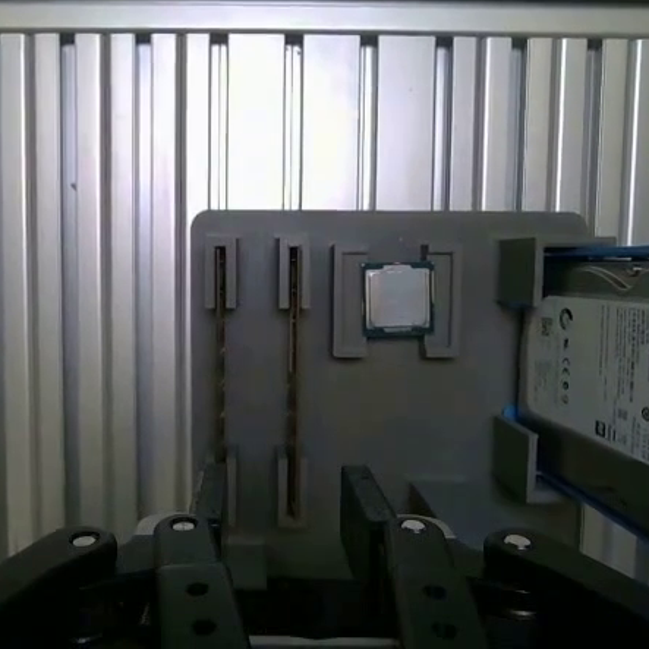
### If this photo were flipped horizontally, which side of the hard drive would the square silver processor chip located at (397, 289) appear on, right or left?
right

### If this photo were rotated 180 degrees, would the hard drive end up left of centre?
yes

